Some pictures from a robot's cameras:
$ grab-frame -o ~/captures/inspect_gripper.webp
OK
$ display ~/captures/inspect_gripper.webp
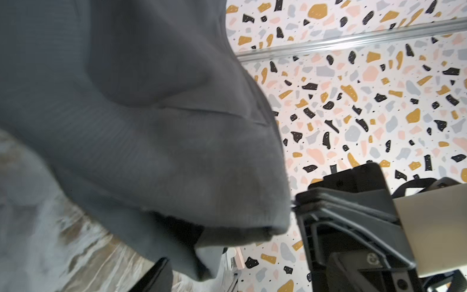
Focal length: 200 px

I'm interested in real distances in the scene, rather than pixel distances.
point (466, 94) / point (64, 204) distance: 109.0 cm.
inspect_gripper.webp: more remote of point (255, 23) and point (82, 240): Point (255, 23).
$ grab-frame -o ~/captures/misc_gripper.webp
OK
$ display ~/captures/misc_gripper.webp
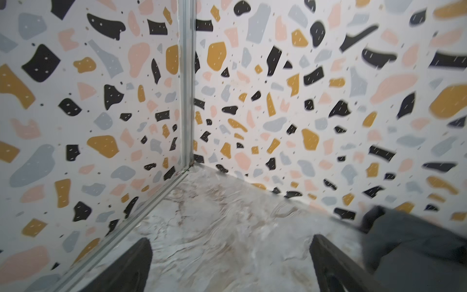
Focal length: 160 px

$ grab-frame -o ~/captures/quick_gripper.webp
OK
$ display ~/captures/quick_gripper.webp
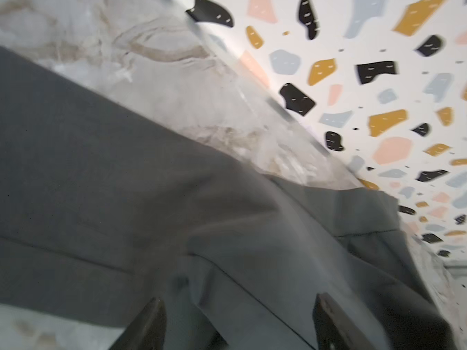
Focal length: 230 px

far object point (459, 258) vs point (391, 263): Point (459, 258).
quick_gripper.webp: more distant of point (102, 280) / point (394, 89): Point (394, 89).
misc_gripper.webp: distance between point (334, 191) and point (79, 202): 60.7 cm.
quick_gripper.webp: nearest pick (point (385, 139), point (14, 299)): Point (14, 299).
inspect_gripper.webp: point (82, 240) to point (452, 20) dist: 112.8 cm.
